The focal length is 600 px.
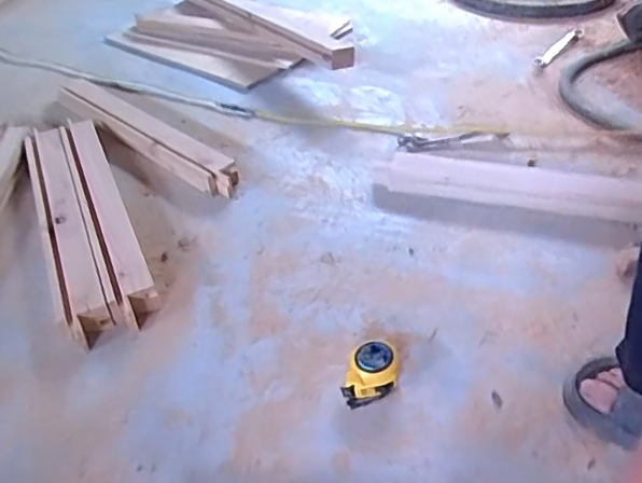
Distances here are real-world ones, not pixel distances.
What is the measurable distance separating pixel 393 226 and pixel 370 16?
0.76 meters

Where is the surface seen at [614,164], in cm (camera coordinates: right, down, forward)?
(46.7, -12.3, 96.0)

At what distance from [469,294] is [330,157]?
1.241 ft

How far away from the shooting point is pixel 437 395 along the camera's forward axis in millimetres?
651

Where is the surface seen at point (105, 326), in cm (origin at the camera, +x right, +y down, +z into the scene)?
(-25.9, 10.2, 72.4)

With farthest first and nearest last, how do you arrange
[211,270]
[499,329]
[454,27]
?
[454,27], [211,270], [499,329]

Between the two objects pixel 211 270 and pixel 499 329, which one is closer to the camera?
pixel 499 329

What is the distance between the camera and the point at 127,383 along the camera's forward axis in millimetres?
664

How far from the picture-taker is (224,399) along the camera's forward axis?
658mm

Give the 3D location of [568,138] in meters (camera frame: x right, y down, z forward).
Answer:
(0.427, -0.178, 1.040)

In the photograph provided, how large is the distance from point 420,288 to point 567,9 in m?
1.01

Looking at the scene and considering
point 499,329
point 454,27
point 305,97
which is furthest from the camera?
point 454,27

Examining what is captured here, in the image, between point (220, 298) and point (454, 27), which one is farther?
point (454, 27)

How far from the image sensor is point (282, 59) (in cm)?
126.4

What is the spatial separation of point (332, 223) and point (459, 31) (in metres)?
0.75

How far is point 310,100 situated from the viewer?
1156 millimetres

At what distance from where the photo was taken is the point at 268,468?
59.1cm

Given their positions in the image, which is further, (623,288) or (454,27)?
(454,27)

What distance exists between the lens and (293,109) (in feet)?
3.74

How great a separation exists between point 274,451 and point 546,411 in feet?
0.94

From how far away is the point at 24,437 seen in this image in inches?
24.54

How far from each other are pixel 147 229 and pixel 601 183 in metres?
0.67

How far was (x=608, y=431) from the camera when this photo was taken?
0.59 metres
